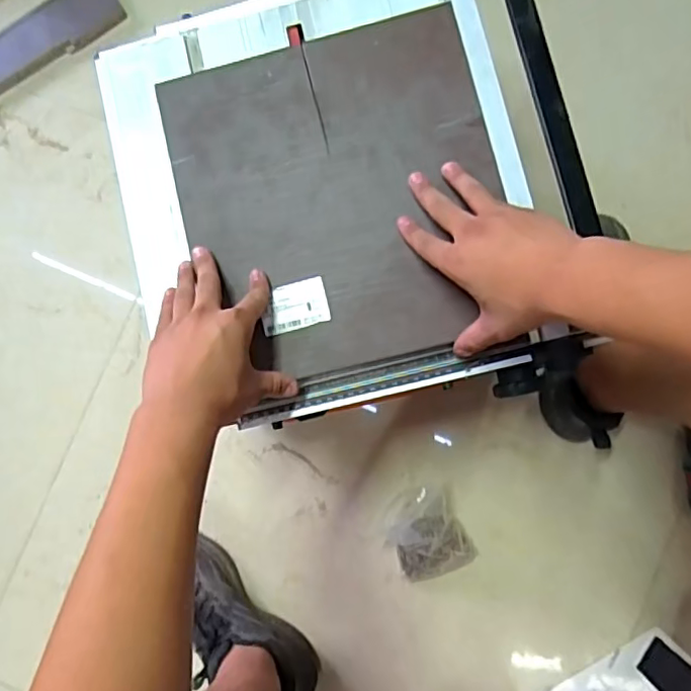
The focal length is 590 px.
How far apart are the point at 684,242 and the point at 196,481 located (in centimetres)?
75.9

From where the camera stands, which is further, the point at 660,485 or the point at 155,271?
the point at 660,485

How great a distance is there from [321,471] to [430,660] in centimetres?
28.1

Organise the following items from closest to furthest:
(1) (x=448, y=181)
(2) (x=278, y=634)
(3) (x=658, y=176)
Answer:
(1) (x=448, y=181)
(2) (x=278, y=634)
(3) (x=658, y=176)

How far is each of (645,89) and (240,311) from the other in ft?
2.36

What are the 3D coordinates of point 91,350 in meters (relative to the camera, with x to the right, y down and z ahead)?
(-0.373, 0.007, 0.867)

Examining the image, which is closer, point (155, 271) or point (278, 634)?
point (155, 271)

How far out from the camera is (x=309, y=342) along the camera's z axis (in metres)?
0.52

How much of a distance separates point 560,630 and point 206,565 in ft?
1.55

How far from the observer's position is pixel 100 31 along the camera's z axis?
89.6cm

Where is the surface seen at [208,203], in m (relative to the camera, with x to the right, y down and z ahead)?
(-0.124, -0.129, 0.536)

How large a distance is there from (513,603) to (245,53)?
0.74 meters

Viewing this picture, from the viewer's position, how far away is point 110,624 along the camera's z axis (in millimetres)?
296

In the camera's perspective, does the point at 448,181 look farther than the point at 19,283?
No

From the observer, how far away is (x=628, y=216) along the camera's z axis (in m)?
0.84

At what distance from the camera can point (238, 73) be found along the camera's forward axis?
54.4cm

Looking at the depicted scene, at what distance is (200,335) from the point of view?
442 millimetres

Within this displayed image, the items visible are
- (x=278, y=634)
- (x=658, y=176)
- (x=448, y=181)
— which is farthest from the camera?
(x=658, y=176)

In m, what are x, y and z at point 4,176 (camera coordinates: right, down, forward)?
(-0.522, -0.259, 0.893)

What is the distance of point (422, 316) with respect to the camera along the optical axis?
51.7cm

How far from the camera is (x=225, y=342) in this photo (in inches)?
17.38

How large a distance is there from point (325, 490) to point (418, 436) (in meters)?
0.15

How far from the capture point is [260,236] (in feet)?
1.74
